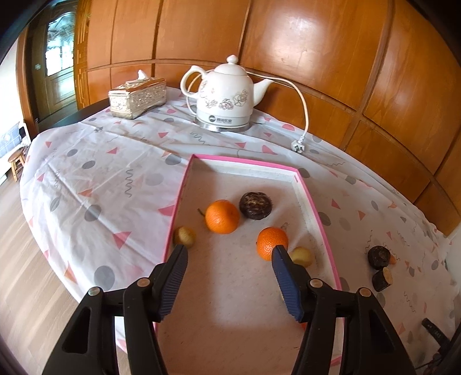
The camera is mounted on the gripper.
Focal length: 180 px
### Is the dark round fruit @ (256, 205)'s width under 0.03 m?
No.

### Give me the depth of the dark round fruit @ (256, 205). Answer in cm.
22.7 cm.

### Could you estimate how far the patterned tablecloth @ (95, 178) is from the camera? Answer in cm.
24.5 cm.

